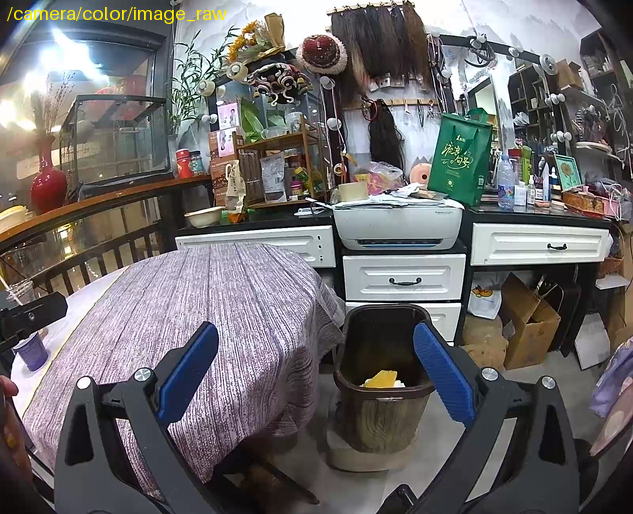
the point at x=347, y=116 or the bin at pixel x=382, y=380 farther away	point at x=347, y=116
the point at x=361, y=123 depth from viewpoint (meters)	1.013
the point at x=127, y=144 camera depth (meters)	1.075
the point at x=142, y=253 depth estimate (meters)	1.410
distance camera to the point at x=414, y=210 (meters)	0.671
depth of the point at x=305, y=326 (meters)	0.309
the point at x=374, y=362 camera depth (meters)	0.666
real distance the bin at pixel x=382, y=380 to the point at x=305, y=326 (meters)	0.469
